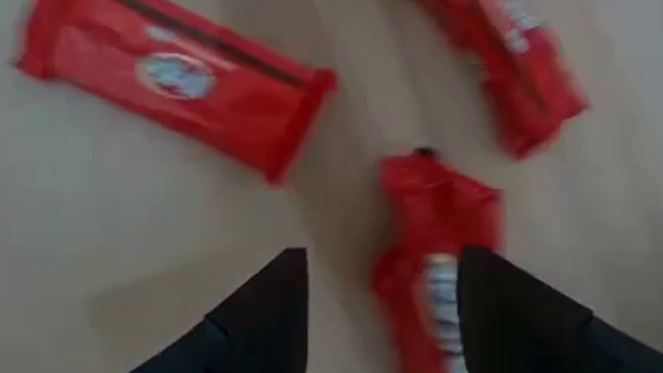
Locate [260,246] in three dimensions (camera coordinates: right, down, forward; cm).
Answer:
(-2.1, 1.8, 16.7)

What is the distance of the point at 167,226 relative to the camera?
6.42 inches

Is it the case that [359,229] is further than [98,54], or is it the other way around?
[359,229]

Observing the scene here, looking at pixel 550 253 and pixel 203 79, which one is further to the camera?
pixel 550 253

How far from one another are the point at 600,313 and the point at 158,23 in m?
0.16

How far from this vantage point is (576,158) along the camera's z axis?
0.600 ft

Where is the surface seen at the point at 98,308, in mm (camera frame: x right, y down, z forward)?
(-67, 35, 160)

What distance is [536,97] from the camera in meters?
0.16

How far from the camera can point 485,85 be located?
0.567 feet

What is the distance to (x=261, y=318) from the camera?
0.246ft

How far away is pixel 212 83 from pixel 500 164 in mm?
93

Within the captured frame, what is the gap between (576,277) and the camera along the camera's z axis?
183mm

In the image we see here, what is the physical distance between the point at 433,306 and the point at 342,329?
1.27 inches

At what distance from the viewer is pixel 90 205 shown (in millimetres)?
159

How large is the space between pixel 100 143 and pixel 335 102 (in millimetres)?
70

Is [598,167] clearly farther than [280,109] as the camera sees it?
Yes

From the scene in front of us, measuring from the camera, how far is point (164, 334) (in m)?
0.16

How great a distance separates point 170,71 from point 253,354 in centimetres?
10.6

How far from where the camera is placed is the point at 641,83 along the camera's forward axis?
7.33 inches

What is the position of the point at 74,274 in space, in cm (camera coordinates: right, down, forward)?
(-7.4, 2.5, 15.9)

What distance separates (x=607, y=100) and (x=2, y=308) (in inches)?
7.72
